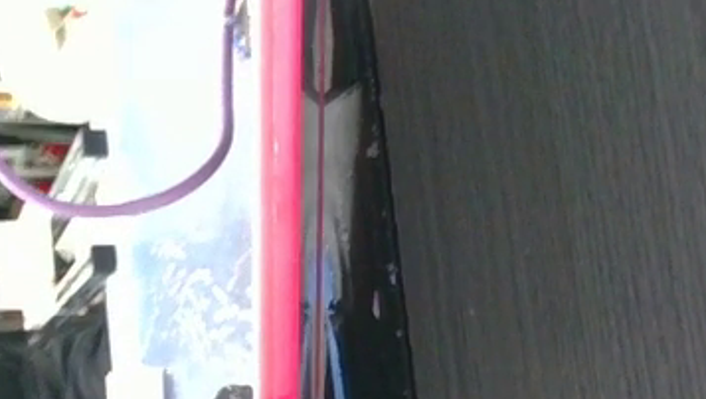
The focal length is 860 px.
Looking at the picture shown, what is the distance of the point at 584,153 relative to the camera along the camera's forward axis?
0.270 meters

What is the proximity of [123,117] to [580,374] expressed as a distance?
616mm

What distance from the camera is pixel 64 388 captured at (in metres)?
1.127

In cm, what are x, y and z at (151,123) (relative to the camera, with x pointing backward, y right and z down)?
(-71.5, -16.8, -6.2)

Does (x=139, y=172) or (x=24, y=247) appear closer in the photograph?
(x=139, y=172)

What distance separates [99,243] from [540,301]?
620mm

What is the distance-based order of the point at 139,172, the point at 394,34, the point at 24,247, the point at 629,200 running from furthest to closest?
the point at 24,247 → the point at 139,172 → the point at 394,34 → the point at 629,200

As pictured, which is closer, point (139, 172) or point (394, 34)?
point (394, 34)

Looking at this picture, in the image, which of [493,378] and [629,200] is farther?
[493,378]

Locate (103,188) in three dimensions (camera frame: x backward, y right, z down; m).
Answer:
(-0.881, -0.259, -0.010)

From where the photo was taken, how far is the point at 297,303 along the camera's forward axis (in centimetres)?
10.5

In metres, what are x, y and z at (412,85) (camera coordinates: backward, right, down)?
(-0.356, 0.023, -0.045)

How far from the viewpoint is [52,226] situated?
1066mm

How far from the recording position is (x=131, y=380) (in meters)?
0.750

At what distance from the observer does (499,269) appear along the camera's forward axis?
0.306 metres

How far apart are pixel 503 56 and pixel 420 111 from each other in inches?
2.18

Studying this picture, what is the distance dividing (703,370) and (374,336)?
0.178 m

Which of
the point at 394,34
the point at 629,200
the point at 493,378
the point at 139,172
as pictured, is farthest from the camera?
the point at 139,172

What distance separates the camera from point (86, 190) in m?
0.922

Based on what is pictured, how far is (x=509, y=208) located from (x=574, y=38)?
0.198ft

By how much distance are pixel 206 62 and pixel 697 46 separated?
0.393 meters

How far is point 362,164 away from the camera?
0.391 metres

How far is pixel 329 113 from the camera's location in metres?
0.417
